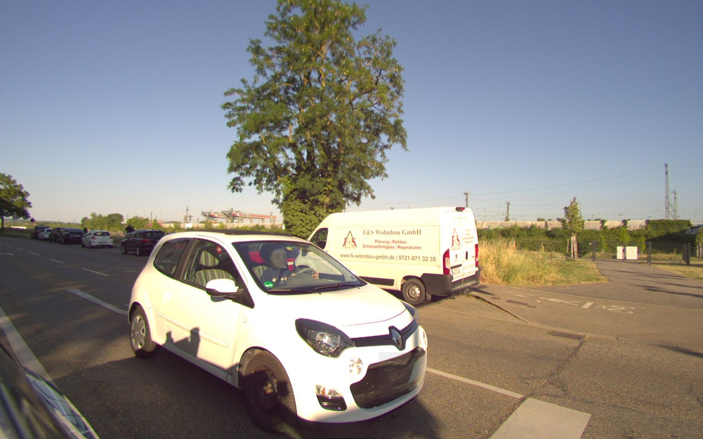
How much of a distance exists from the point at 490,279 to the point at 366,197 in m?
11.0

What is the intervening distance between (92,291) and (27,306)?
200 centimetres

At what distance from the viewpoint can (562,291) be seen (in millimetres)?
11341

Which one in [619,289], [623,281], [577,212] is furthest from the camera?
[577,212]

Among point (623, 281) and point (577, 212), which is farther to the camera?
point (577, 212)

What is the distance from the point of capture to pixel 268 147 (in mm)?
23010

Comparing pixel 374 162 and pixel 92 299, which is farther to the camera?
pixel 374 162

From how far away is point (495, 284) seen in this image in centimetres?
1234

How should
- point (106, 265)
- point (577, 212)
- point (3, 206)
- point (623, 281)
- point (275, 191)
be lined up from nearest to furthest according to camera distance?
point (623, 281) → point (106, 265) → point (275, 191) → point (577, 212) → point (3, 206)

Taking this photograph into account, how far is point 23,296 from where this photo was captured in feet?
25.4

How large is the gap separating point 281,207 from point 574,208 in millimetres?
26161

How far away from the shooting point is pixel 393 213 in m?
9.76

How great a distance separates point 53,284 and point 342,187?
16.0 m

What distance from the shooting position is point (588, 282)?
14140 mm

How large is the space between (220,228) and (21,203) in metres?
93.0

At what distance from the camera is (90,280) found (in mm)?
10842

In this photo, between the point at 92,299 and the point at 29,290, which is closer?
the point at 92,299

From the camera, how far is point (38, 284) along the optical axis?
31.1 ft

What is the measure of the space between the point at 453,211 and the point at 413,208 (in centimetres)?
100

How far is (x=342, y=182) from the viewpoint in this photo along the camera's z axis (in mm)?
22211

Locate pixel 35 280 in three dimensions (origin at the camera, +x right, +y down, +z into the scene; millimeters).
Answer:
(-8661, 1694, 10186)

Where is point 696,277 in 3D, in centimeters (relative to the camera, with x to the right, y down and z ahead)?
(1703, 281, 1777)

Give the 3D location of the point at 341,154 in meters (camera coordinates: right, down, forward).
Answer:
(-0.28, -3.54, 20.74)
